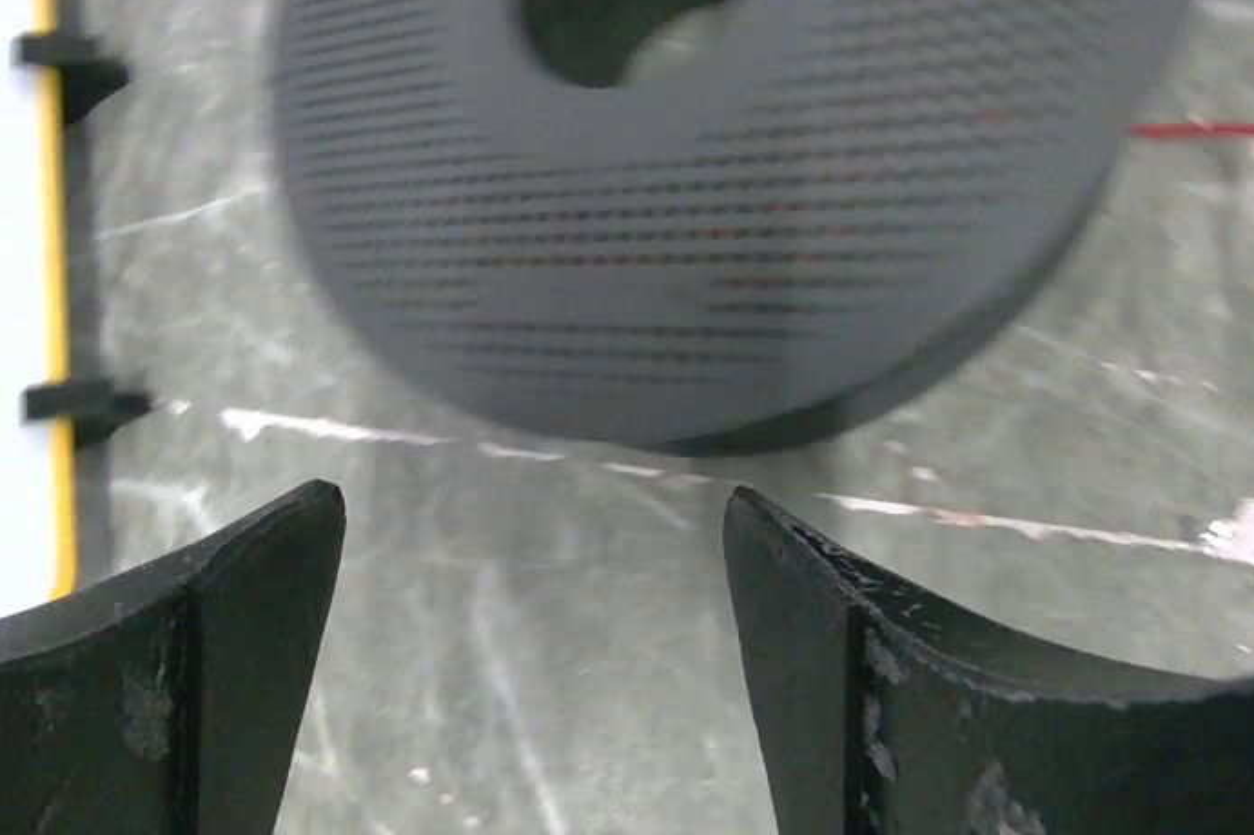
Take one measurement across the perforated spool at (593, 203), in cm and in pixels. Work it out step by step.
True span ≈ 16.5 cm
Endpoints: (291, 203), (1091, 203)
Span in the image = 1091 - 291 = 800 px
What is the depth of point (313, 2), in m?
0.196
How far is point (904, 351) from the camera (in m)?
0.126
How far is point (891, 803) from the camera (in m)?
0.073
